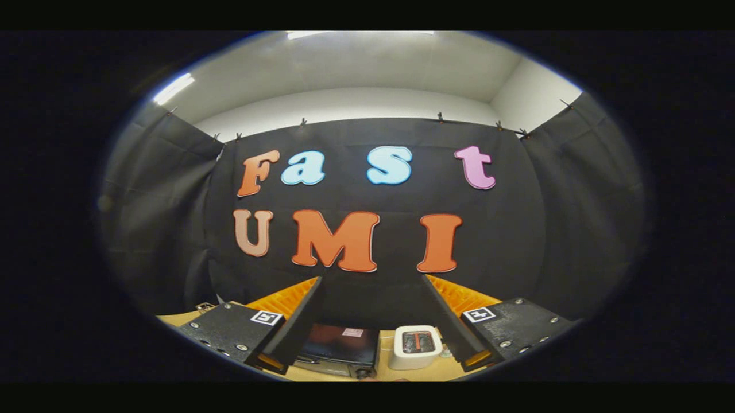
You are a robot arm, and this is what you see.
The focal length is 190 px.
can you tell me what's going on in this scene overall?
it's a fisheye view of a space hung with black cloth, with big colourful letters spelling "fast umi" on the back. two gripper fingers with orange inner sides reach in from the bottom, over a tabletop holding a glossy black box-shaped appliance and a white rounded container.
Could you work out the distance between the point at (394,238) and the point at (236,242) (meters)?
0.81 m
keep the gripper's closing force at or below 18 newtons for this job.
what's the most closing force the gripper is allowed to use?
18 newtons
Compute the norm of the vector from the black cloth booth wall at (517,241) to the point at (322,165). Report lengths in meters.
1.00 m
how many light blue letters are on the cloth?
there are two light blue letters.
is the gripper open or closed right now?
it's open, with a wide gap between the two fingers.
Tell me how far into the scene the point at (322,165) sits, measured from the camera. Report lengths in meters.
0.83 m
